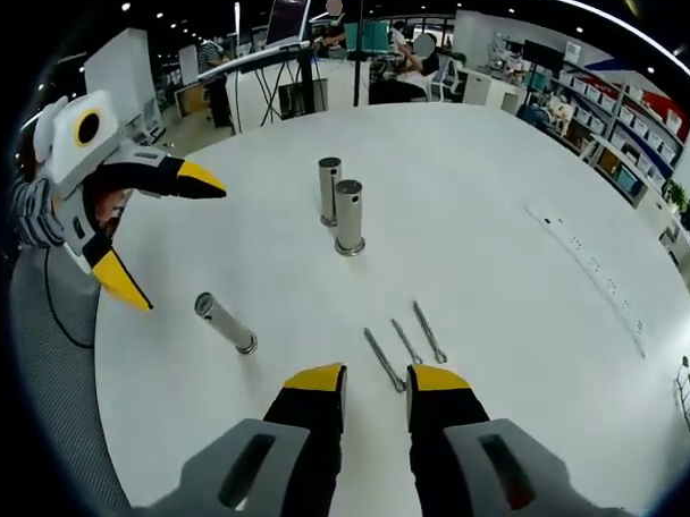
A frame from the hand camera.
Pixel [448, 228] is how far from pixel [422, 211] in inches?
Approx. 1.4 inches
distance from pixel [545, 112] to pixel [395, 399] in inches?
Approx. 171.1 inches
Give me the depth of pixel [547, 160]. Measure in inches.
Approx. 15.1 inches
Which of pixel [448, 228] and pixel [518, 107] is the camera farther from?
Pixel [518, 107]
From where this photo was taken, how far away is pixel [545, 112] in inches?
Approx. 86.2 inches
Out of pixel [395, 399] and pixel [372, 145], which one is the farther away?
Pixel [372, 145]
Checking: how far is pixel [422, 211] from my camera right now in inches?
Approx. 9.7 inches
